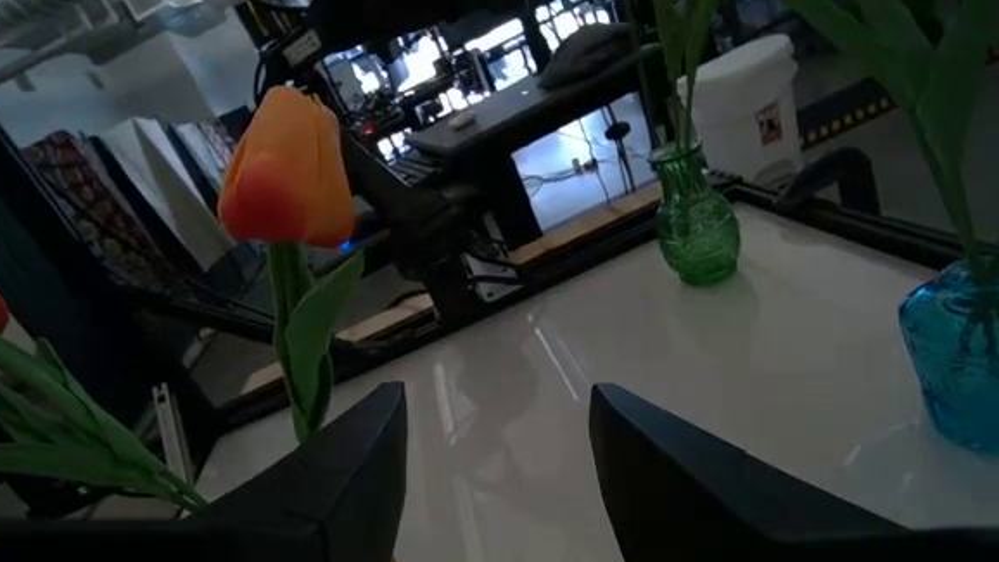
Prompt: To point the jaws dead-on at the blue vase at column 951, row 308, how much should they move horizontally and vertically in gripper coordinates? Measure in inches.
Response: 9.5 in right, 1.7 in down

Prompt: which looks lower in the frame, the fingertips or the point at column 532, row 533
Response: the point at column 532, row 533

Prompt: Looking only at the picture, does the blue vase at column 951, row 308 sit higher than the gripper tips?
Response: yes

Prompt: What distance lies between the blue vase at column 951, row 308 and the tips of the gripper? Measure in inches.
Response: 11.7 in

